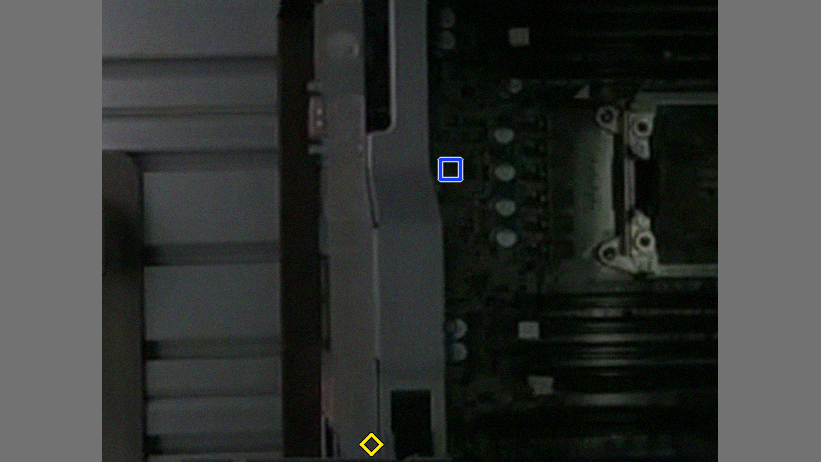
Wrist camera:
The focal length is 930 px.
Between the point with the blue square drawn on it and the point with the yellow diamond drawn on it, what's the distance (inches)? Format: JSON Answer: {"estimate_in": 6.6}
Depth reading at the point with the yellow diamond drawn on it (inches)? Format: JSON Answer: {"estimate_in": 9.4}
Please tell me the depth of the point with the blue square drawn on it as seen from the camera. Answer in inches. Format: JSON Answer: {"estimate_in": 15.1}
